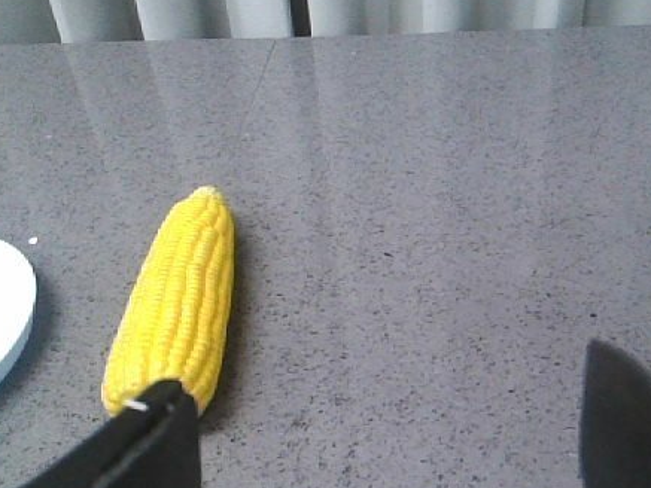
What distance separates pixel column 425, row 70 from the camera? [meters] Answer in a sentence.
From the viewpoint of this photo, pixel column 425, row 70 is 0.657 meters away.
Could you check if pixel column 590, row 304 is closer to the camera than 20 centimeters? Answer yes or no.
No.
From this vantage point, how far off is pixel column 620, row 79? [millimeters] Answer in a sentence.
The camera is separated from pixel column 620, row 79 by 613 millimeters.
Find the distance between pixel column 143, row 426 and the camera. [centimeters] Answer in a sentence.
In camera coordinates, pixel column 143, row 426 has a depth of 9.8 centimeters.
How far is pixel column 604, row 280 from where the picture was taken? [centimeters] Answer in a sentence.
Along the camera's viewing axis, pixel column 604, row 280 is 41.3 centimeters out.
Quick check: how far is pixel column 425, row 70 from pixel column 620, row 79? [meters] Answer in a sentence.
The actual distance between pixel column 425, row 70 and pixel column 620, row 79 is close to 0.169 meters.
